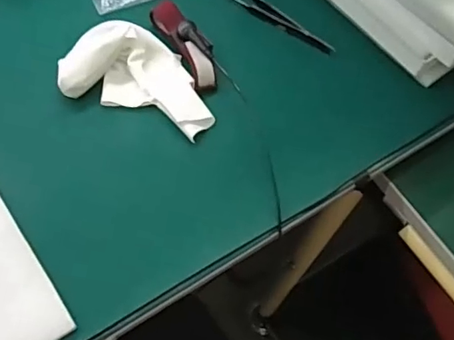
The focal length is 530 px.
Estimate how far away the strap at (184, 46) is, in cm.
43.1
